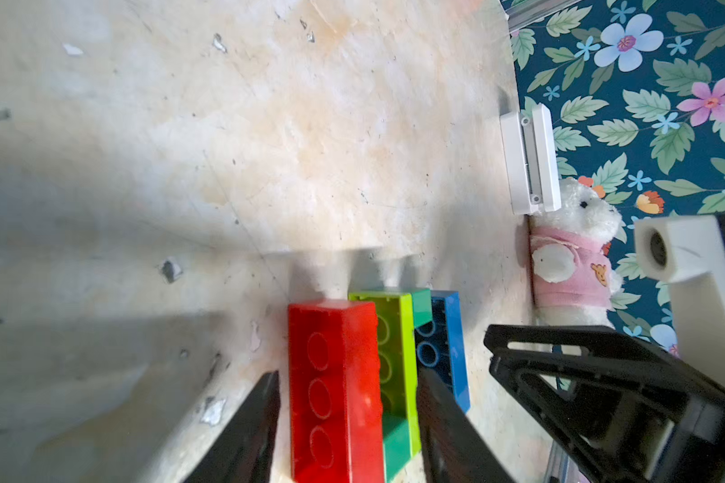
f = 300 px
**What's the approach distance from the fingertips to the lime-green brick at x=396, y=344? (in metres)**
About 0.035 metres along the axis.

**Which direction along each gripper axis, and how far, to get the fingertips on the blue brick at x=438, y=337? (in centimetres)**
The fingertips will meet the blue brick at x=438, y=337 after a gripper-frame move of 4.7 centimetres right, 4.3 centimetres down and 5.7 centimetres forward.

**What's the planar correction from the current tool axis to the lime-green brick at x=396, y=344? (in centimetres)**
To line the gripper up with the lime-green brick at x=396, y=344 in its own frame, it should move 2.0 centimetres right and 2.3 centimetres down.

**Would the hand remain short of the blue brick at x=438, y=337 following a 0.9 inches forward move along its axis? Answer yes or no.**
yes

